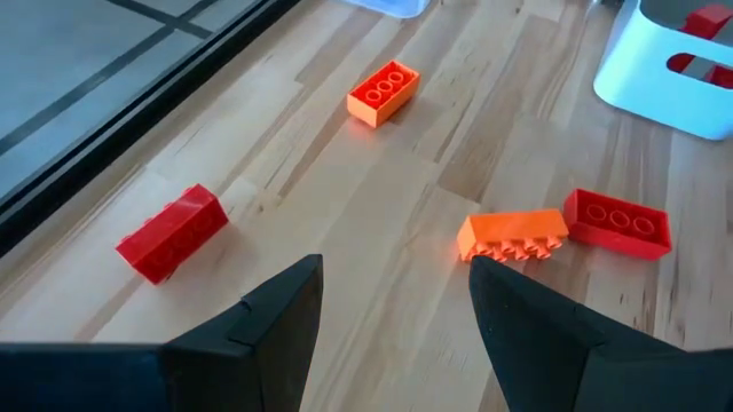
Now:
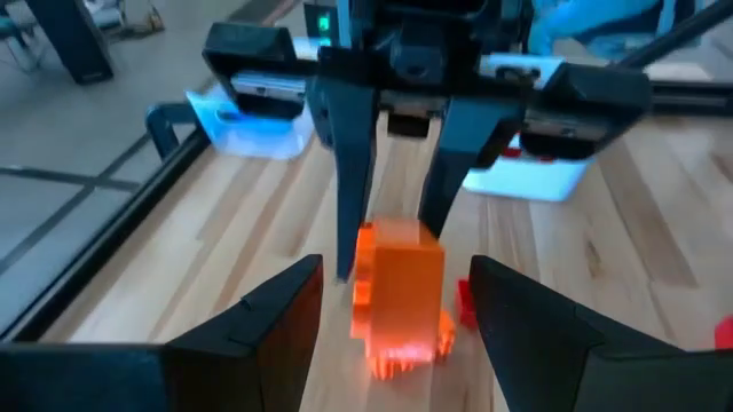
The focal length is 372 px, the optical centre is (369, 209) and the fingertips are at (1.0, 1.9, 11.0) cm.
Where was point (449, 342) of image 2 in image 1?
[555, 245]
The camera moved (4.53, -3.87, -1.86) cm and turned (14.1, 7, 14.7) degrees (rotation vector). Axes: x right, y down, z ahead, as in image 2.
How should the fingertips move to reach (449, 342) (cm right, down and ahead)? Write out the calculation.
Same point in image 1: (555, 245)
Lens distortion: small
Without the rotation = (555, 245) rotated by (-14.1, -7, -14.7) degrees = (522, 293)
Parallax in x = 522 - 449 = 73 px
Pixels from centre = 522 - 369 = 153 px
Depth = (focal length · move right - pixels from centre · move ahead) / parallax = (372 · 4.53 - 153 · (-1.86)) / 73 = (1685.16 - (-284.58)) / 73 = 1969.74 / 73 = 27.0 cm
Right of the camera = (x - centre x) · depth / focal length = (449 - 369) · 27.0 / 372 = 5.8 cm
Down from the camera = (y - centre y) · depth / focal length = (342 - 209) · 27.0 / 372 = 9.7 cm
From the fingertips = (right, down, depth) - fingertips = (5.8, 9.7, 27.0) - (1.0, 1.9, 11.0) = (4.8, 7.8, 16.0) cm
Between the fingers? no
